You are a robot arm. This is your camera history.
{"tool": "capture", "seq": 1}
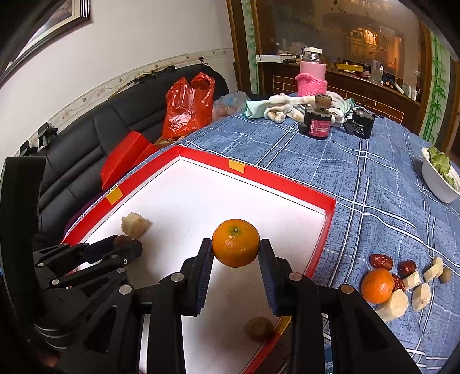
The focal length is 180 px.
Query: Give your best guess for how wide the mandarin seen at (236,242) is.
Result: 3 centimeters.
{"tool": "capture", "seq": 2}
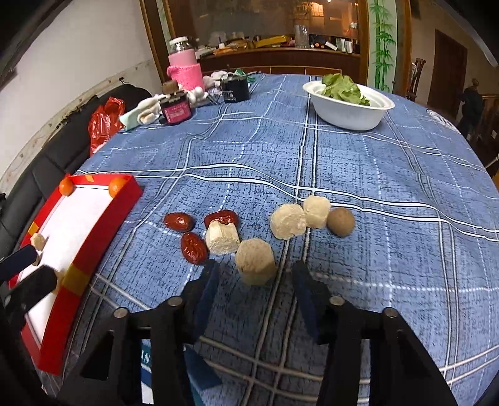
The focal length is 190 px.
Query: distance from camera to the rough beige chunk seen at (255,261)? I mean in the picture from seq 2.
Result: 12 centimeters.
